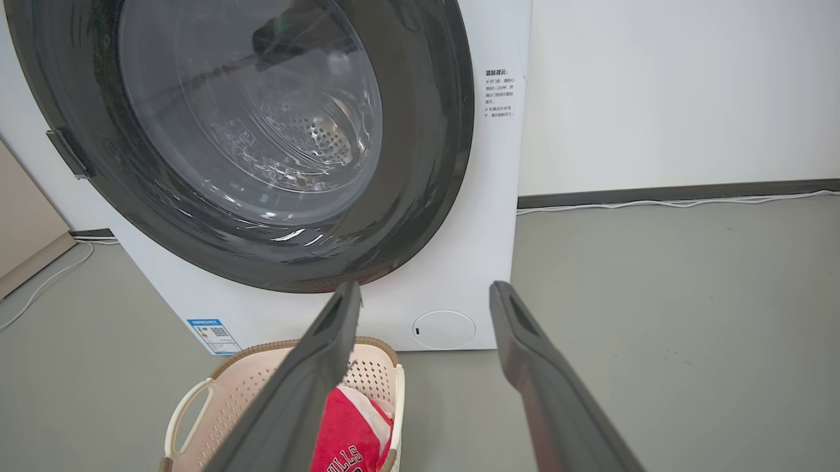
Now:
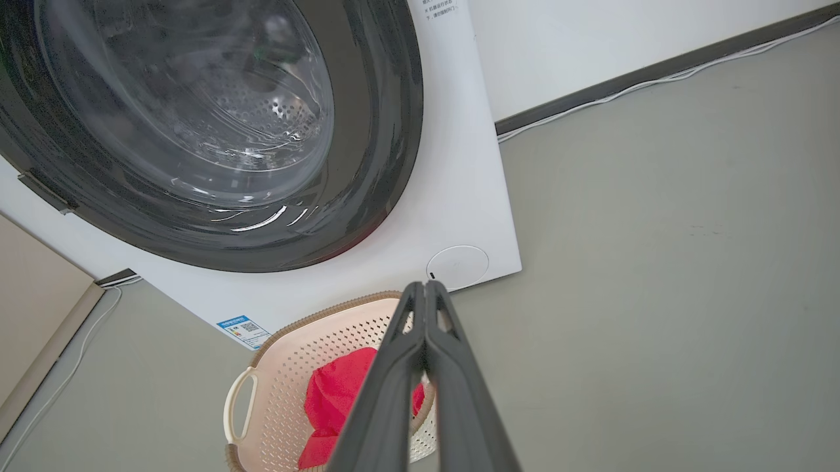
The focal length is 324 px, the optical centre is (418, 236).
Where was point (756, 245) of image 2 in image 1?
[722, 385]
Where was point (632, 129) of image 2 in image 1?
[630, 241]
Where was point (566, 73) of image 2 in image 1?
[582, 173]
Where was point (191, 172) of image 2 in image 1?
[226, 179]
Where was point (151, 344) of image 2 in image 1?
[106, 315]
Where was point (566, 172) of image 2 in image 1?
[562, 264]
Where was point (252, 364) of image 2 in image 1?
[213, 376]
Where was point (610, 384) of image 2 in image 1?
out of view
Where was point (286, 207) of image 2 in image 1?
[304, 230]
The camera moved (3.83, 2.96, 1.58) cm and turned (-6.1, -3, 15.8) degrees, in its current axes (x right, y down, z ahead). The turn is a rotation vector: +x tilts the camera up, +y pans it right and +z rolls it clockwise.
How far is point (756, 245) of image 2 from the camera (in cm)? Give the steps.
In image 1: (722, 385)
Lens distortion: too large to triangulate
Depth by eye: about 46.8 cm
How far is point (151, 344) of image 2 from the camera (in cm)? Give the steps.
In image 1: (106, 315)
Lens distortion: too large to triangulate
Depth by eye: about 88.2 cm
